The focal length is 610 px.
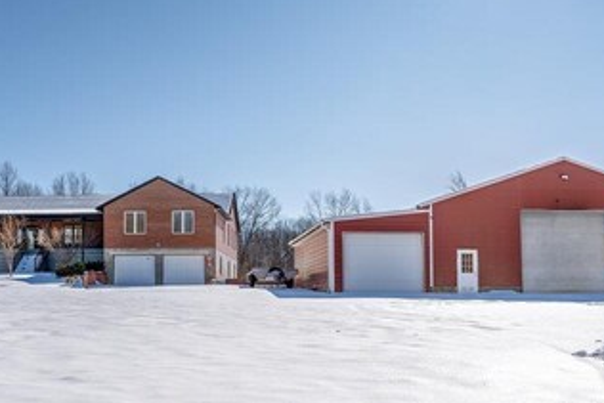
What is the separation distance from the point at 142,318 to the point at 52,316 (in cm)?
151

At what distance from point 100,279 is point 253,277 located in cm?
730

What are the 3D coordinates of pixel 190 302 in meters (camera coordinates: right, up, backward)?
(-2.61, -2.37, -14.00)

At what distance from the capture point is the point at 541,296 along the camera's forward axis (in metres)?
19.7

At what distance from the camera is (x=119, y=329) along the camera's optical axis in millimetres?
8341

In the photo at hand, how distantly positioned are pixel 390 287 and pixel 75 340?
16920 millimetres

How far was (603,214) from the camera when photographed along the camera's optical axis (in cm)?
2334

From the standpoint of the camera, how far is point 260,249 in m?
61.7

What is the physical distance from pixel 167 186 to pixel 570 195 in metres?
19.0

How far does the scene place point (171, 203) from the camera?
104 feet

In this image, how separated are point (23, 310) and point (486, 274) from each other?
16.7 m

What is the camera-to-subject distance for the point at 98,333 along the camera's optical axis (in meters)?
7.86

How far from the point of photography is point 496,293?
71.4 feet

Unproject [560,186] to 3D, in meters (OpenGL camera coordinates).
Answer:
(9.45, 0.50, -23.24)

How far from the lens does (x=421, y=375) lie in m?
5.32

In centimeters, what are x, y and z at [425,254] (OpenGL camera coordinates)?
(448, -201, -2271)

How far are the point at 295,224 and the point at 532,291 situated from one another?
45497 mm

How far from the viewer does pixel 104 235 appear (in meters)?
32.6
